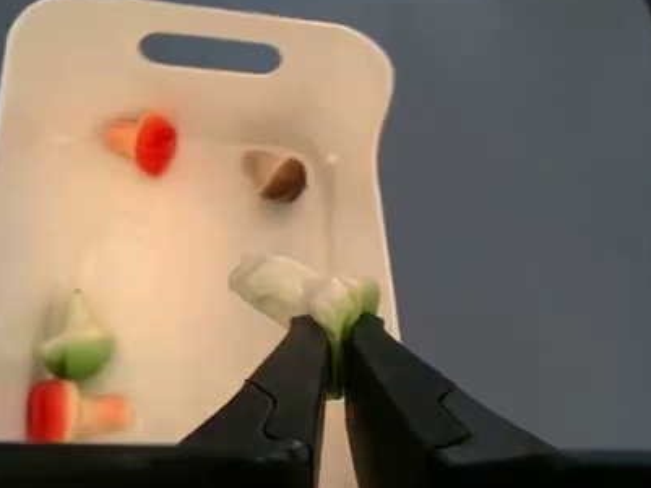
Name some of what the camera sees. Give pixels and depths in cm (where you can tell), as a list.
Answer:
- small white-and-green scrap (304,291)
- tray (150,143): 22.9 cm

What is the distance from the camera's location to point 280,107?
0.244m

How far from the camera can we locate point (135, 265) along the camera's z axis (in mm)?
226

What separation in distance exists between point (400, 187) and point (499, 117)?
0.092 meters

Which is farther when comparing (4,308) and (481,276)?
(481,276)

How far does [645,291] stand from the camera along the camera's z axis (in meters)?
0.318

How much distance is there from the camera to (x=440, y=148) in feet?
1.017

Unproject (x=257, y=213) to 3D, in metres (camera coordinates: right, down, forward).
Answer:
(-0.034, -0.015, 0.254)

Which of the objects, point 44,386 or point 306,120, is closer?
point 44,386

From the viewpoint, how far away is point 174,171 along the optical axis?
24.8 centimetres

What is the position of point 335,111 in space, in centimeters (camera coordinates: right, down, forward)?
(0.4, -6.0, 23.8)

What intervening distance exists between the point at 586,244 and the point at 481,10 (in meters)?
0.174

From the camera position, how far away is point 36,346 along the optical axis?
19.0 centimetres

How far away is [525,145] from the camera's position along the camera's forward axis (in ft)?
1.090

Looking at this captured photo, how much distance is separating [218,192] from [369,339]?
17.5cm

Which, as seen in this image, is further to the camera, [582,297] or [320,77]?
[582,297]

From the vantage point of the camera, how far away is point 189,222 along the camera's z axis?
24.1 cm

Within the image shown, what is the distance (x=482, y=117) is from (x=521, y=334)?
0.440 ft
